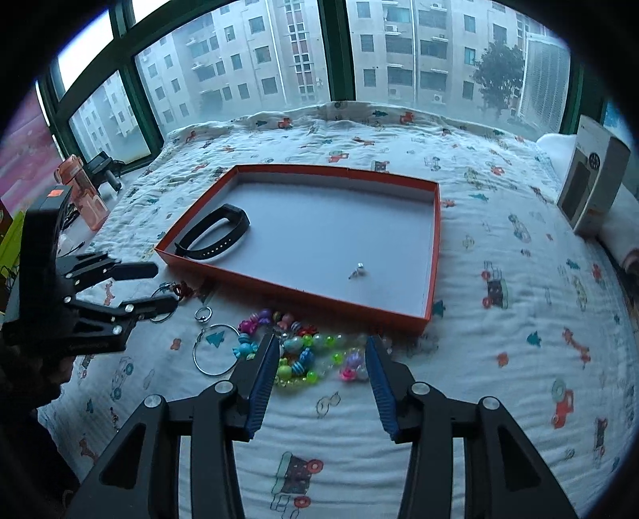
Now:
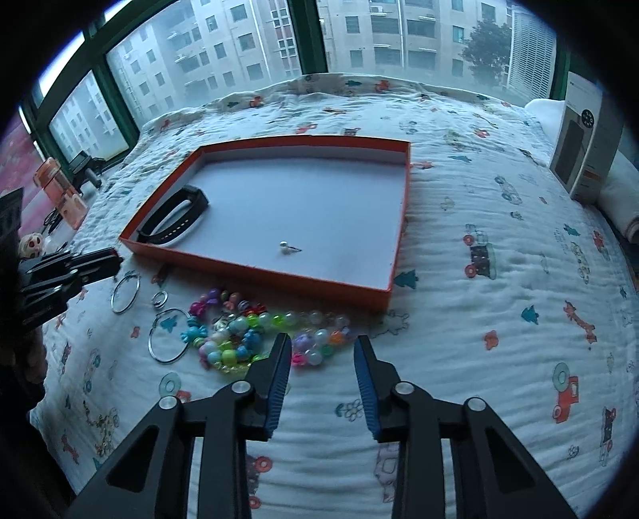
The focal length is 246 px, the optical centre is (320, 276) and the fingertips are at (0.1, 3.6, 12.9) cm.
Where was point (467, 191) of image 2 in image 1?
[484, 230]
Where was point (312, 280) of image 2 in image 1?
[357, 306]
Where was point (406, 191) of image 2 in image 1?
[436, 229]
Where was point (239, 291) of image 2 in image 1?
[290, 312]
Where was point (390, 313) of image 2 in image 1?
[424, 336]
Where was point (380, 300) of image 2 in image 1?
[419, 327]
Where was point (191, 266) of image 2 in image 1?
[235, 283]
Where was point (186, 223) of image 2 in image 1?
[229, 242]
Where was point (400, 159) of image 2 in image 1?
[429, 197]
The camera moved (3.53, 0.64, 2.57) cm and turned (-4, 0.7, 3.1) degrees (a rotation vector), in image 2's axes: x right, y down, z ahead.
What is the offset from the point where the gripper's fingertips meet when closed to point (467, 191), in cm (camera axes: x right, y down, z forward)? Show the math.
Match in image 1: (484, 230)
Lens distortion: too large to triangulate
Depth ≈ 21.3 cm
Right of the camera ≈ 15.3 cm
Down from the camera ≈ -8.8 cm
From the fingertips = (right, down, depth) - fingertips = (15.3, -8.8, 21.3) - (0.1, 3.6, 12.9) = (15.2, -12.4, 8.4) cm
Would closing now pinch that exact spot? no
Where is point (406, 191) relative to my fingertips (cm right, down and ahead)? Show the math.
Match in image 1: (436, 229)
Lens distortion: too large to triangulate
Depth ≈ 19.1 cm
Right of the camera ≈ 7.3 cm
Down from the camera ≈ -7.2 cm
From the fingertips = (right, down, depth) - fingertips = (7.3, -7.2, 19.1) - (0.1, 3.6, 12.9) = (7.2, -10.8, 6.2) cm
Would closing now pinch that exact spot? no
